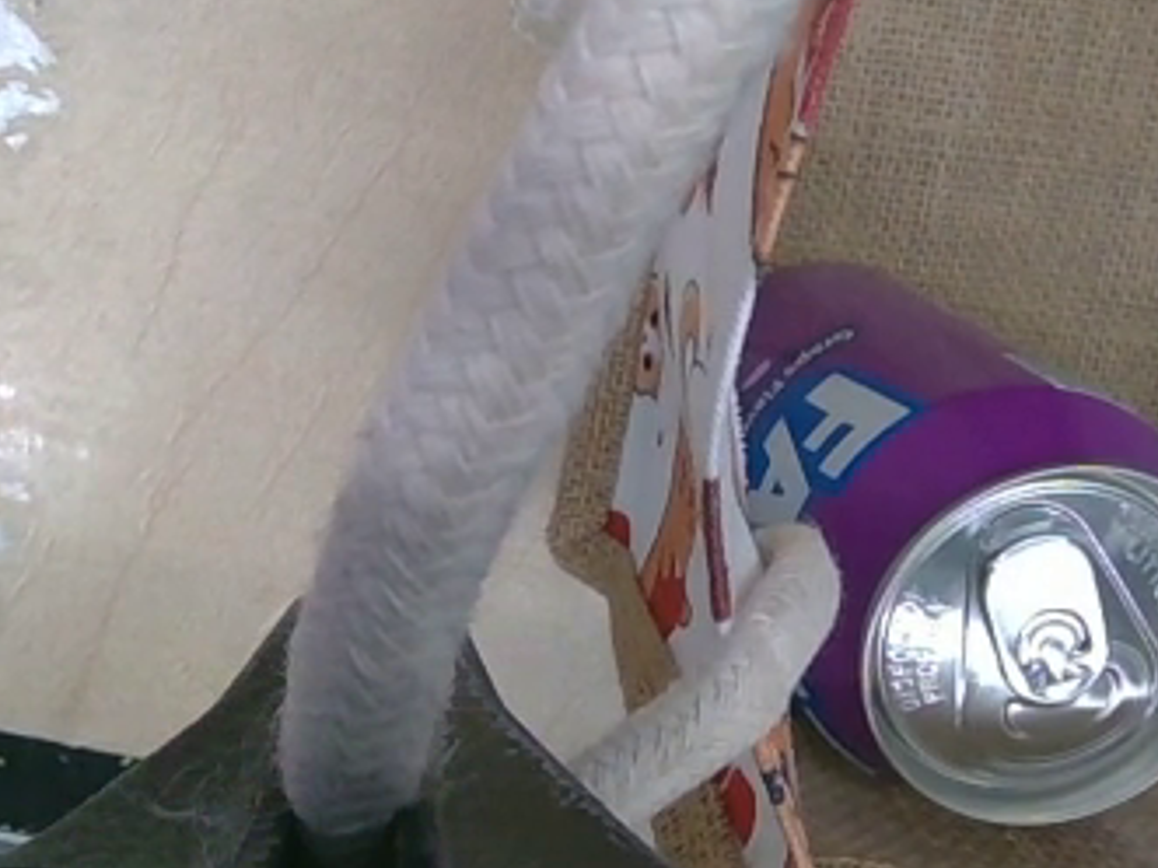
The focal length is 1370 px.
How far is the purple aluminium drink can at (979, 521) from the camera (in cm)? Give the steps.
Physical size ≈ 5.8 cm
Endpoints: (853, 753), (1057, 381)
Size in the image = √((1057 - 853)² + (753 - 381)²) = 424 px
Distance from the camera = focal length × physical size / size in the image = 1370 × 5.8 / 424 = 18.7 cm
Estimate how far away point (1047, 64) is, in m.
0.27
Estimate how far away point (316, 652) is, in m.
0.08
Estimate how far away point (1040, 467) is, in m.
0.18
